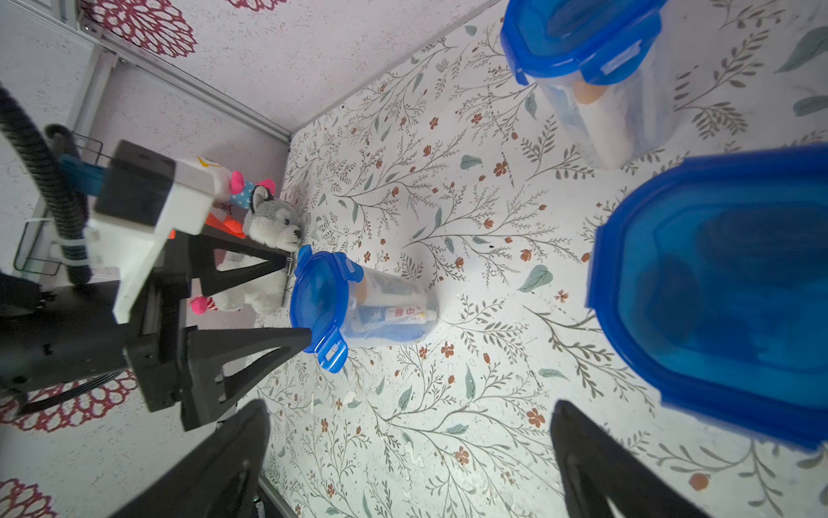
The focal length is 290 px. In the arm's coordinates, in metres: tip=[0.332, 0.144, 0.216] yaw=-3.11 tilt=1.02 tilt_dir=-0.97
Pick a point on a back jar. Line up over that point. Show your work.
Back jar: pixel (596, 90)
Going straight down, the gripper lands at: (577, 386)
Error right in the image ≈ 0.065 m
Error up in the image ≈ 0.158 m
Image right, in the arm's axes = (cos(yaw), sin(yaw)) = (cos(-3.11), sin(-3.11)) = (-1.000, -0.032)
Image up, in the arm's axes = (-sin(yaw), cos(yaw)) = (0.032, -1.000)
Move = error right × image right + error up × image up = 0.065 × (-1.000, -0.032) + 0.158 × (0.032, -1.000) = (-0.060, -0.160) m
New position = tip + move = (0.332, 0.144) + (-0.060, -0.160) = (0.272, -0.016) m
Length of the move = √((-0.060)² + (-0.160)²) = 0.171 m
Already lined up (within 0.02 m)? 0.171 ≥ 0.02, so no
